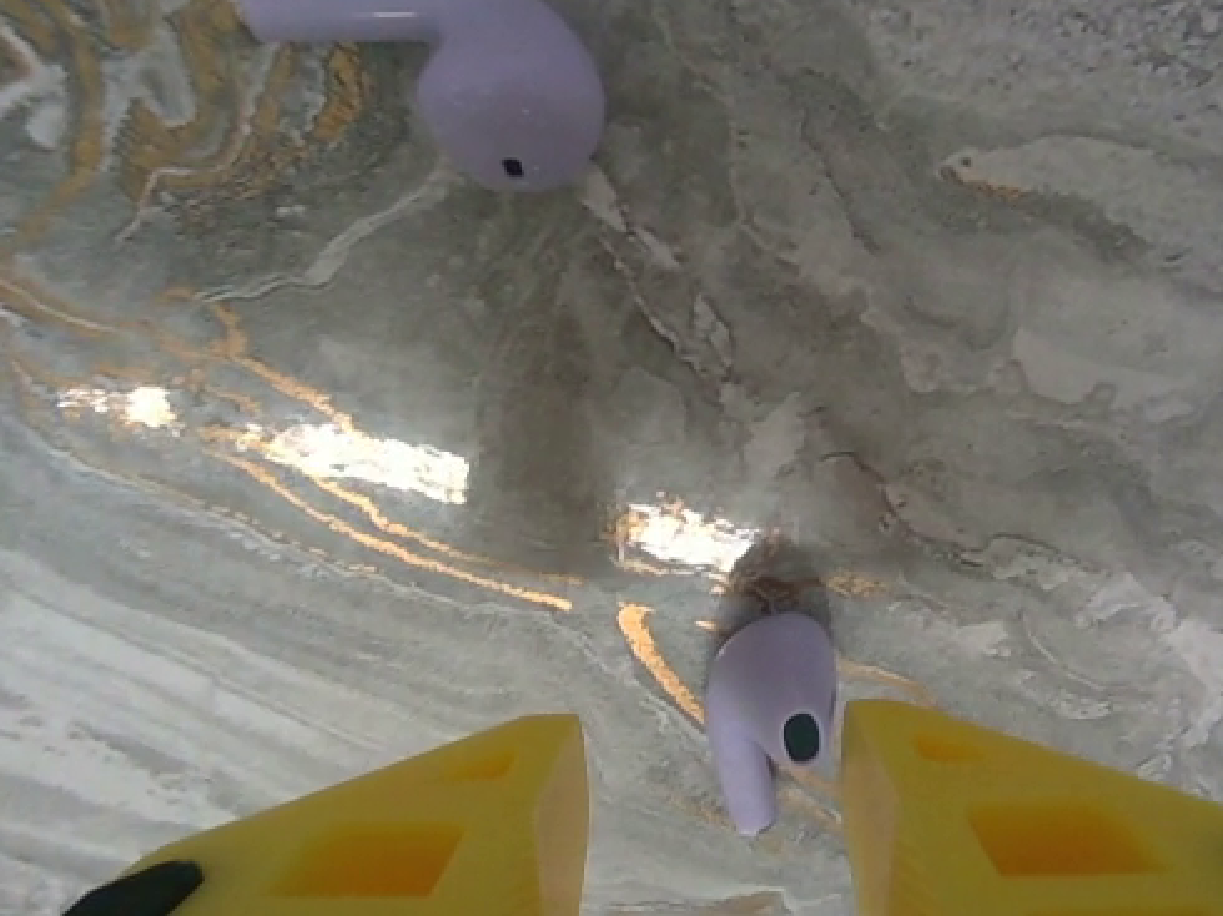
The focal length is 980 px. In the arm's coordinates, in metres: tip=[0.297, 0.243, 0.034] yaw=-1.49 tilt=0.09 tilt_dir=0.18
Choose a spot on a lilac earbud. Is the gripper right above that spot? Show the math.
Lilac earbud: at (507, 93)
Spot straight below the gripper: (712, 661)
Error right in the image ≈ -0.016 m
Error up in the image ≈ 0.061 m
Image right, in the arm's axes = (cos(yaw), sin(yaw)) = (cos(-1.49), sin(-1.49)) = (0.081, -0.997)
Image up, in the arm's axes = (-sin(yaw), cos(yaw)) = (0.997, 0.081)
Move = error right * image right + error up * image up = -0.016 * (0.081, -0.997) + 0.061 * (0.997, 0.081) = (0.060, 0.021) m
New position = tip + move = (0.297, 0.243) + (0.060, 0.021) = (0.357, 0.264) m
Distance to move = sqrt(0.060^2 + 0.021^2) = 0.064 m
Lined up (within 0.02 m)? 0.064 >= 0.02, so no
